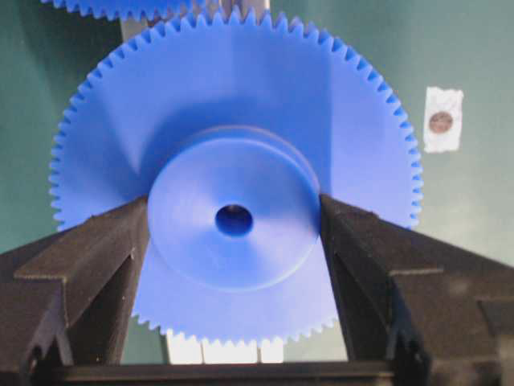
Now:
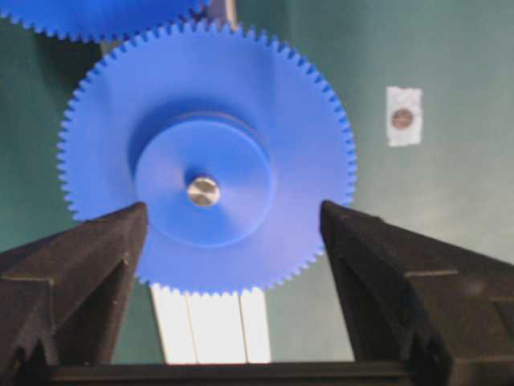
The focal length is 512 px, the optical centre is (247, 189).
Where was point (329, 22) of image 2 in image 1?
[368, 13]
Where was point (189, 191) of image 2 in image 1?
moved
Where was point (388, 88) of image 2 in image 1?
[428, 89]
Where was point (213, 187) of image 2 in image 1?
moved
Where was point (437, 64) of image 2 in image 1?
[483, 64]
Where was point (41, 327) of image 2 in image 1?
on the gripper
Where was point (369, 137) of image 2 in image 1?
hidden
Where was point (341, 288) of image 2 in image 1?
on the gripper
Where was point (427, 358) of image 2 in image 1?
on the gripper
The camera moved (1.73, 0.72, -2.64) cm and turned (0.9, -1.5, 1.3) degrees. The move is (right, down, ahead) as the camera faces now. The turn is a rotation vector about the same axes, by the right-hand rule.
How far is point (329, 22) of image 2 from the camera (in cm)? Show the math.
Match in image 1: (368, 13)
Lens distortion: small
Corrected for the turn = (368, 13) rotated by (-0.9, 1.5, -1.3) degrees = (378, 18)
Shift in x = 378 - 329 = 49 px
Pixels from centre = 378 - 247 = 131 px
Depth = (focal length * move right - pixels from centre * move ahead) / shift = (512 * 1.73 - 131 * (-2.64)) / 49 = (885.76 - (-345.84)) / 49 = 1231.6 / 49 = 25.1 cm
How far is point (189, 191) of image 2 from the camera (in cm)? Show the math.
Match in image 1: it moved, so can't triangulate
Estimated depth ~ 18.3 cm
